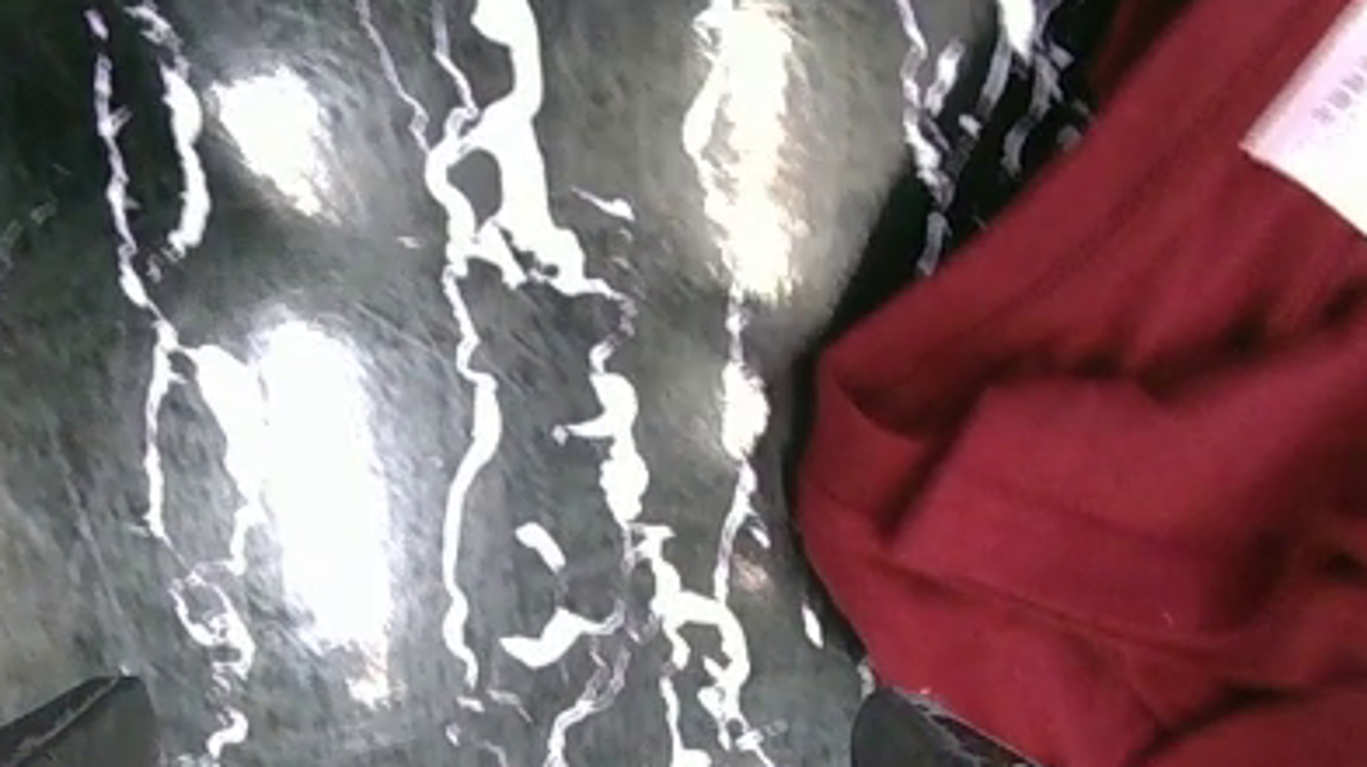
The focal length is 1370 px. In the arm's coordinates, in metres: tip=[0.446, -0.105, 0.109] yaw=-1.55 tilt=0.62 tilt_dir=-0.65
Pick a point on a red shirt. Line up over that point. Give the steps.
Red shirt: at (1222, 500)
Where the gripper would land: (282, 455)
Error right in the image ~ 0.188 m
Error up in the image ~ -0.024 m
Image right, in the arm's axes = (cos(yaw), sin(yaw)) = (cos(-1.55), sin(-1.55)) = (0.021, -1.000)
Image up, in the arm's axes = (-sin(yaw), cos(yaw)) = (1.000, 0.021)
Move = error right * image right + error up * image up = 0.188 * (0.021, -1.000) + (-0.024) * (1.000, 0.021) = (-0.020, -0.189) m
Target = tip + move = (0.446, -0.105) + (-0.020, -0.189) = (0.426, -0.294) m
Distance to move = sqrt((-0.020)**2 + (-0.189)**2) = 0.190 m
Lined up already (within 0.02 m)? 0.190 >= 0.02, so no
